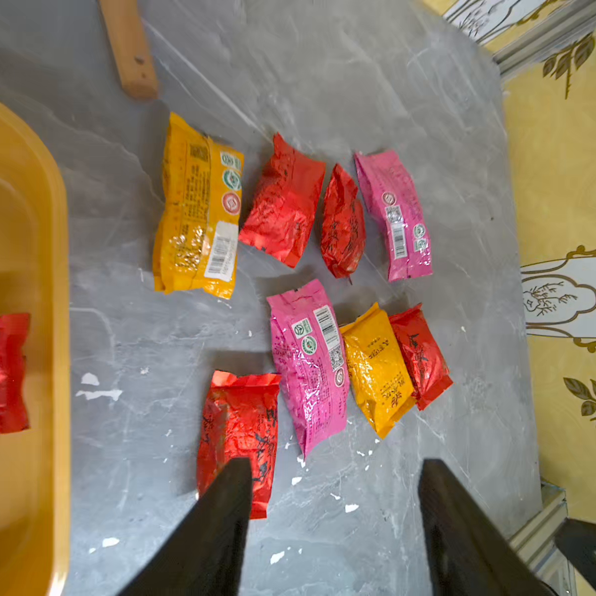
the yellow tea bag at (375, 361) left-right relation to gripper: Right.
remaining stroke from fingertips to the pink tea bag at (392, 201): 0.278 meters.
the wooden handle alignment move from the tool axis: 0.128 meters left, 0.113 meters up.
lateral correction for the pink tea bag at (392, 201): Right.
gripper line to the pink tea bag at (392, 201), vertical (wrist cam): 0.009 meters up.
fingertip plane to the yellow tea bag at (375, 361): 0.182 meters.
